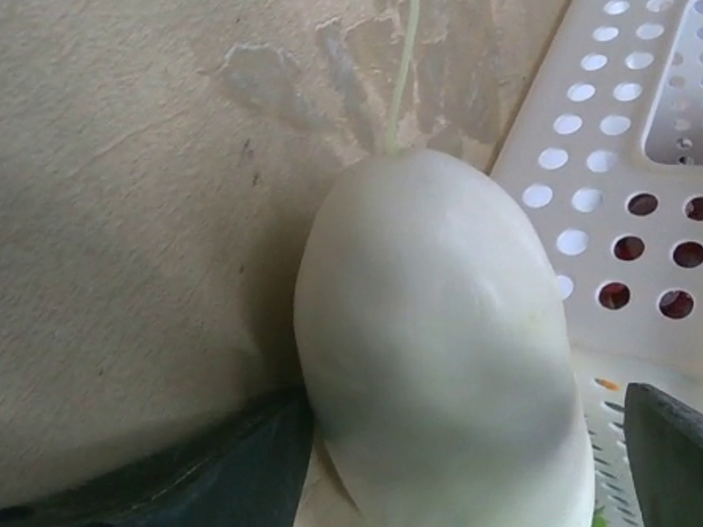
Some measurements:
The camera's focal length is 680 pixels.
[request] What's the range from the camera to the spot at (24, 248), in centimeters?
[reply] 10.8
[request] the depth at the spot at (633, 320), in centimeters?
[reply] 16.1
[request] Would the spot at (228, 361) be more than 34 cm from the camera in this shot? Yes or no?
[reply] no
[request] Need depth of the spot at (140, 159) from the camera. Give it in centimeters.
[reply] 12.0
